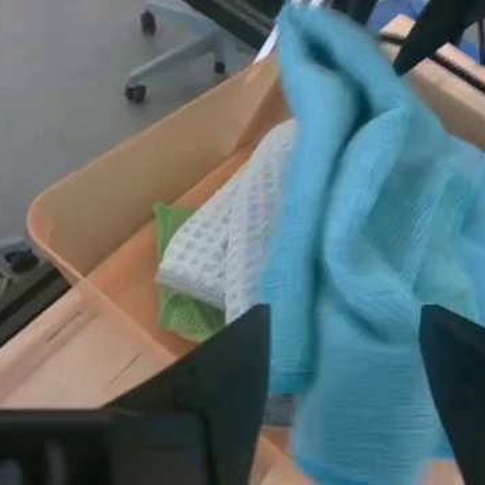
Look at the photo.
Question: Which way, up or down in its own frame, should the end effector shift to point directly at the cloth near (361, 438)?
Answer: down

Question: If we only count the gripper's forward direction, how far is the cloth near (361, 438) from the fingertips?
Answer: 0.6 centimetres

